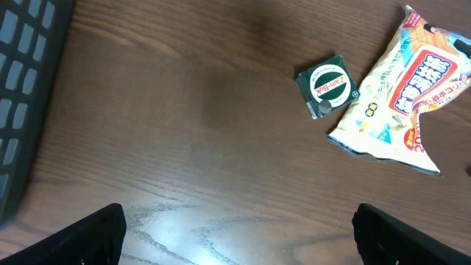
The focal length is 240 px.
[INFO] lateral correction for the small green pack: right
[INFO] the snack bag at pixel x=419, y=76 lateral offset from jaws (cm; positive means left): -21.9
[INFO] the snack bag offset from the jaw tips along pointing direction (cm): 21.5
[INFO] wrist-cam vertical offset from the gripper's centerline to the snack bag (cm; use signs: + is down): -0.9
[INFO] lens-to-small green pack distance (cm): 30.6
